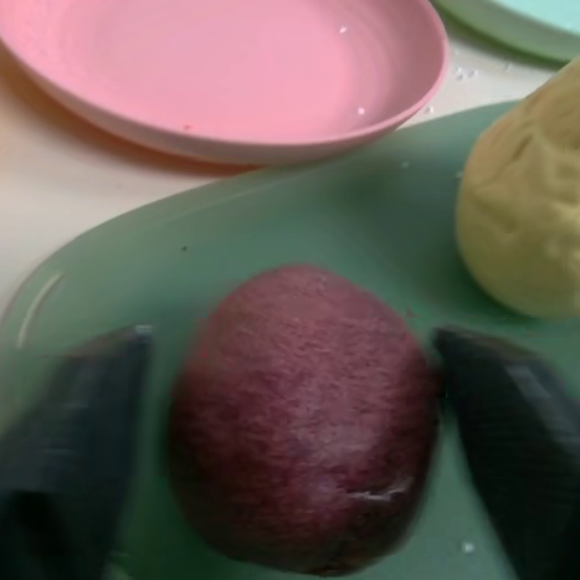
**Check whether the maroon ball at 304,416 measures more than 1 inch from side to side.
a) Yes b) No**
a) Yes

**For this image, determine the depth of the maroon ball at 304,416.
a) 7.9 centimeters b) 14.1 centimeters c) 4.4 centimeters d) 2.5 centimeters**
a) 7.9 centimeters

